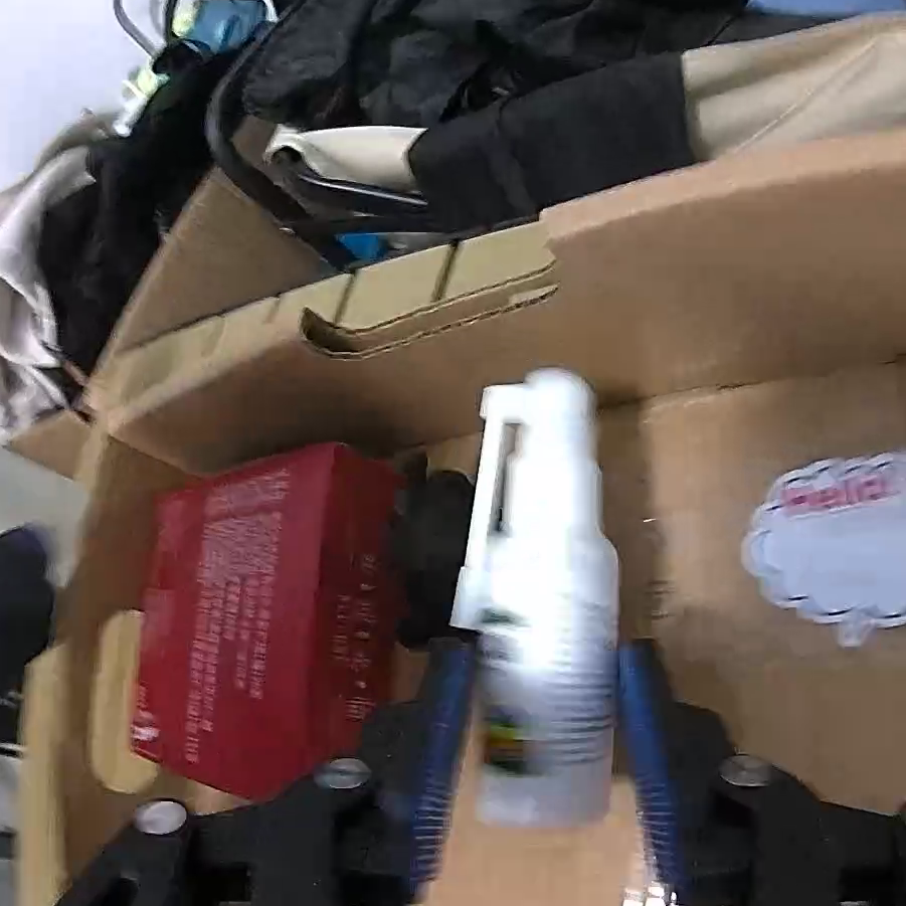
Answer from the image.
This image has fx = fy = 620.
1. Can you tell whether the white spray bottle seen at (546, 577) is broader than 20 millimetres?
yes
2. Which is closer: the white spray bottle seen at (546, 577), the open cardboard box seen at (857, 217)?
the open cardboard box
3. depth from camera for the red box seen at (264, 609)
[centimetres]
15.9 centimetres
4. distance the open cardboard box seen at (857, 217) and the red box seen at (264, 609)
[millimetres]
172 millimetres
